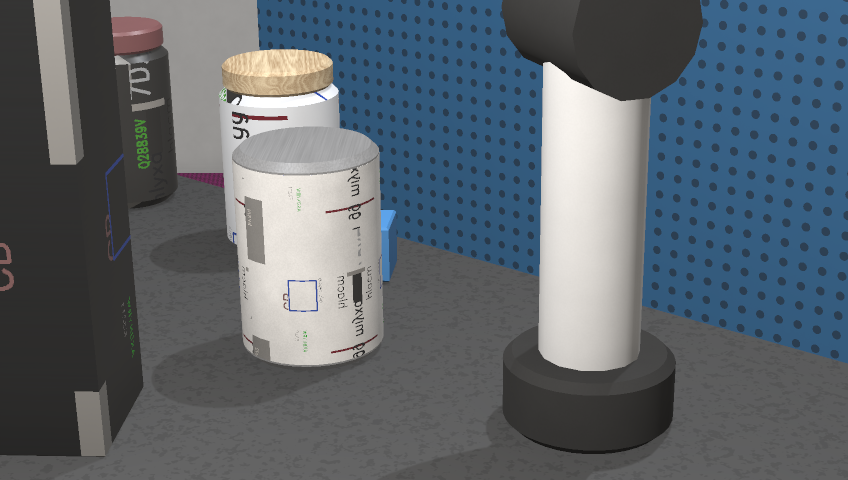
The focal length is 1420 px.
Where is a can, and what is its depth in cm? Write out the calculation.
Pixel: (309, 246)
Opposite edges: (305, 127), (310, 370)
Span in the image = sqrt((310 - 305)^2 + (370 - 127)^2) = 243 px
Actual span ≈ 12.5 cm
Distance from the camera = focal length * actual span / span in the image = 1420 * 12.5 / 243 = 73.0 cm
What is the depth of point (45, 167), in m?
0.59
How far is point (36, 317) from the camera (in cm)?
61.7
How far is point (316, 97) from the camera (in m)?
0.85
